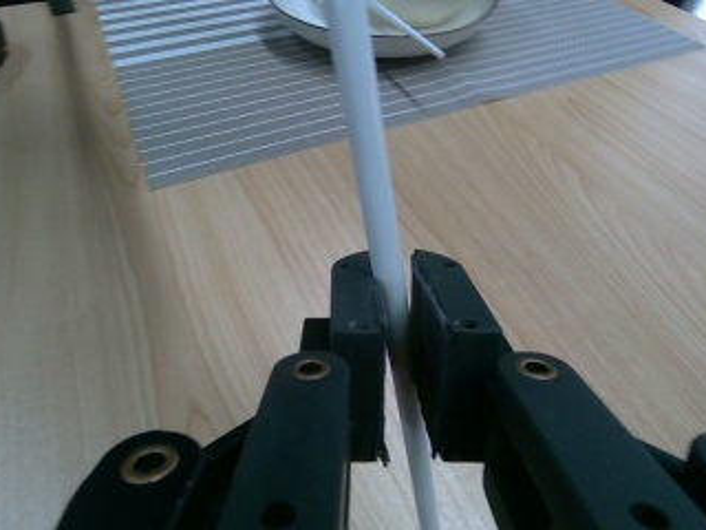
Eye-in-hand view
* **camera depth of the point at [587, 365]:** 19.4 cm
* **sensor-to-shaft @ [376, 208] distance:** 8.3 cm
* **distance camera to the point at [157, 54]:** 36.1 cm
